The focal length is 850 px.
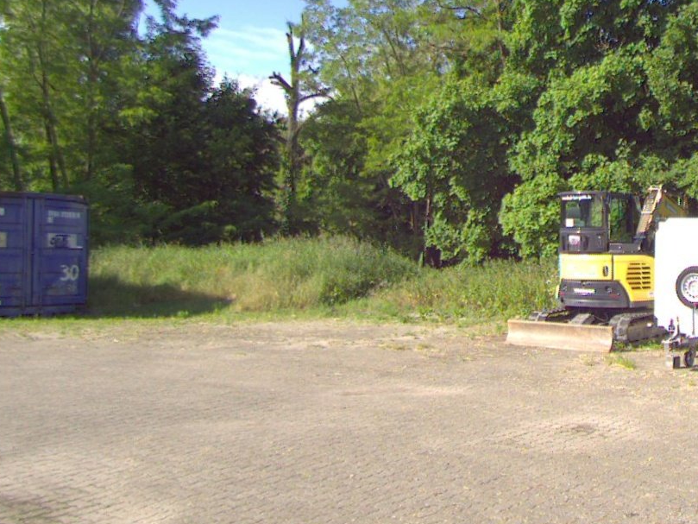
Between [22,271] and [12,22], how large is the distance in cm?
1630

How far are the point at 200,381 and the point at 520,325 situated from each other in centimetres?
592

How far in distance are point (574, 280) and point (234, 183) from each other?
2929cm

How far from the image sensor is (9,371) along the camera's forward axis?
10.7 meters

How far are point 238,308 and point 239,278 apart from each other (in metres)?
2.45

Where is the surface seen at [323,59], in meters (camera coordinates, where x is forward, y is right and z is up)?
(34.95, -0.93, 7.82)

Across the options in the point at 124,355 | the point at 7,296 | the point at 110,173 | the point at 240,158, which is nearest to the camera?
the point at 124,355

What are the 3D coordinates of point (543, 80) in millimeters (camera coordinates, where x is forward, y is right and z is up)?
(25186, 5895, 5297)

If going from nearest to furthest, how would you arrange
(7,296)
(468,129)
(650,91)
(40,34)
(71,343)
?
(71,343) < (7,296) < (650,91) < (468,129) < (40,34)

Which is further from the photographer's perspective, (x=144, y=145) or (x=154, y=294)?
(x=144, y=145)

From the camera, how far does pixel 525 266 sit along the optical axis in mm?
18351

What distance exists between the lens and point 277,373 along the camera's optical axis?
10730mm

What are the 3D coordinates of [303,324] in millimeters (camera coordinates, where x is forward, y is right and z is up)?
(15899, -758, -1078)

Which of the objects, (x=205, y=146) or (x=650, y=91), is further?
(x=205, y=146)

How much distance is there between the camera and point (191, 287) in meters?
22.2

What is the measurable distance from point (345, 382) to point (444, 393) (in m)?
1.37

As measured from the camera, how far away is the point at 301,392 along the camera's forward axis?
9325mm

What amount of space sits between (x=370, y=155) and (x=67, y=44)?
1548 cm

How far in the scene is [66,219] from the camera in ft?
67.2

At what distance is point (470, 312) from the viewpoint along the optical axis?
17.5 m

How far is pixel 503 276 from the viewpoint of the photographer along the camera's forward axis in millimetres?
18716

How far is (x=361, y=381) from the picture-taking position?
401 inches
